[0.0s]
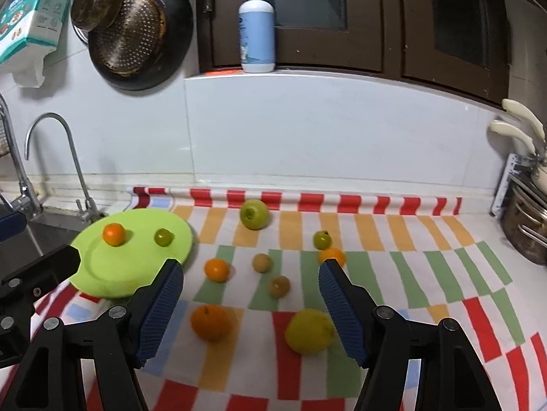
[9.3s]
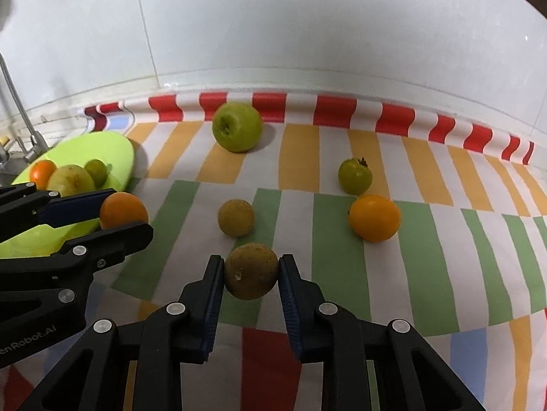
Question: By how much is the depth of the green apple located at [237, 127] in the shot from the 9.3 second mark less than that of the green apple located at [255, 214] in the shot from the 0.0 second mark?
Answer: 17.7 cm.

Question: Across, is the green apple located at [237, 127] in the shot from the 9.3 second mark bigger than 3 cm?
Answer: Yes.

